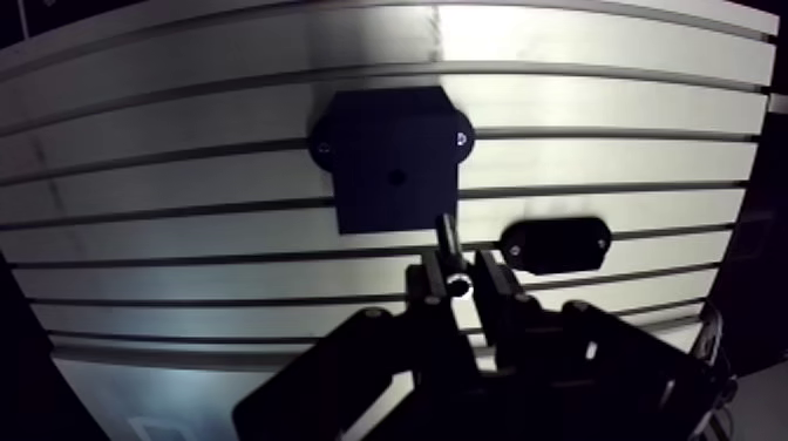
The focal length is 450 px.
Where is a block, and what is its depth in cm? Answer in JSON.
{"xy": [393, 158], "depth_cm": 25.6}
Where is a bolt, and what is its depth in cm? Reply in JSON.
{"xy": [448, 241], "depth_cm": 18.8}
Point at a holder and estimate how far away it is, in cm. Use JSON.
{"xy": [554, 244], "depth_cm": 35.1}
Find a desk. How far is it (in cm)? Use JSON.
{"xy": [176, 223], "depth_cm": 35.8}
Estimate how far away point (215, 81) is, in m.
0.30
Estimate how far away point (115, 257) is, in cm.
37.5
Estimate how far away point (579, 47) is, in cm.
28.4
